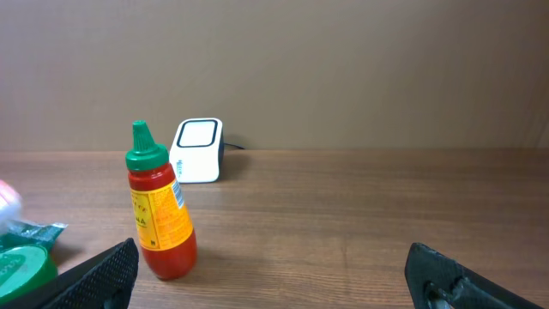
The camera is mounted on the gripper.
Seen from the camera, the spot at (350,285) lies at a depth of 304 millimetres.
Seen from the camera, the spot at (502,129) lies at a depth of 587 millimetres.
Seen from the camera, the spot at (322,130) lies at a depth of 620 millimetres.
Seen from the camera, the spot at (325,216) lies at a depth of 415 millimetres.
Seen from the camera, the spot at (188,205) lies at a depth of 457 millimetres.
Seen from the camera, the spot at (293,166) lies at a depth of 568 millimetres.
